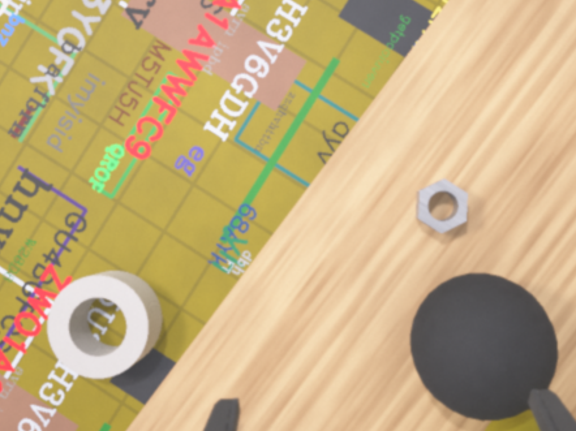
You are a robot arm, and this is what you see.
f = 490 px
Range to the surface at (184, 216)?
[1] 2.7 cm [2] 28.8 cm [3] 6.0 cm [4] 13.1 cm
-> 2
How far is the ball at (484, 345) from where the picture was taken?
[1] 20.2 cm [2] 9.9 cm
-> 1
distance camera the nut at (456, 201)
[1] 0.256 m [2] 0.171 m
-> 1
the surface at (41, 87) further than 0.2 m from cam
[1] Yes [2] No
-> 1
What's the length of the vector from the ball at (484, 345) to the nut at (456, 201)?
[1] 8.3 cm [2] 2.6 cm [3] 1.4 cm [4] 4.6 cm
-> 1
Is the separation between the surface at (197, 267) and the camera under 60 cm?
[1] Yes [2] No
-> 1
